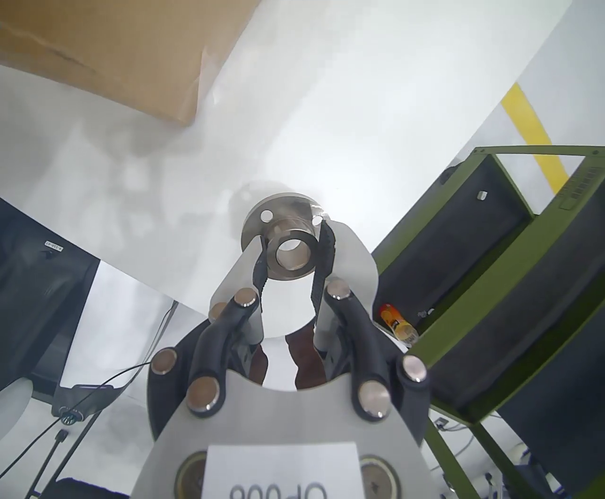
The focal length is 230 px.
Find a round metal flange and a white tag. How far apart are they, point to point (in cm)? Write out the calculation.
Round metal flange: at (289, 219), depth: about 12.4 cm
White tag: at (326, 470), depth: about 4.6 cm
Offset in the image plane: about 6.3 cm
Depth offset = 12.4 - 4.6 = 7.8 cm
Distance = sqrt(offset in the image plane^2 + depth offset^2) = sqrt(6.3^2 + 7.8^2) = 10.0 cm
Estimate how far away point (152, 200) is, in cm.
16.6
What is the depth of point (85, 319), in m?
0.473
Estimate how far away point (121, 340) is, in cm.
51.1
